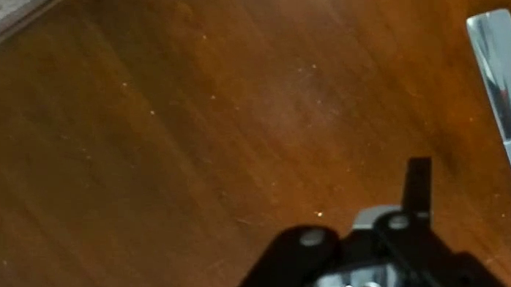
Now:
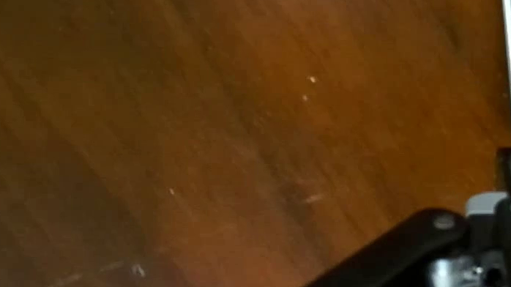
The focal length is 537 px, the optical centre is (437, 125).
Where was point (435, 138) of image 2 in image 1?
hidden
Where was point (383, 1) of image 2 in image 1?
[380, 135]
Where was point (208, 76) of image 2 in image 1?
[222, 217]
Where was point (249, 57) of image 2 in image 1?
[259, 197]
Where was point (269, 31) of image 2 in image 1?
[275, 172]
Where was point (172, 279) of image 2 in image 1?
out of view
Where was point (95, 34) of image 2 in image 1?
[118, 187]
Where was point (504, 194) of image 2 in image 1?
on the gripper
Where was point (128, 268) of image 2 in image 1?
out of view
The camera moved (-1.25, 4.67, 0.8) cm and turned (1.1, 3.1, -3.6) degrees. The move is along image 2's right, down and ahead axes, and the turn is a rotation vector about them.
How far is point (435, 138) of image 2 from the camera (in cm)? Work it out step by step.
Same point in image 1: hidden, so can't triangulate
Depth ≈ 18.3 cm
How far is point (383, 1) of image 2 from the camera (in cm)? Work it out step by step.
Same point in image 1: (380, 135)
Lens distortion: small
With the camera's turn undone = (380, 135) rotated by (-1.1, -3.1, 3.6) degrees = (350, 141)
Parallax in y = 141 - 1 = 140 px
Pixels from centre = 141 - 125 = 16 px
Depth = (focal length × move down - pixels from centre × move ahead) / parallax = (537 × 4.67 - 16 × 0.8) / 140 = (2507.79 - 12.8) / 140 = 2494.99 / 140 = 17.8 cm
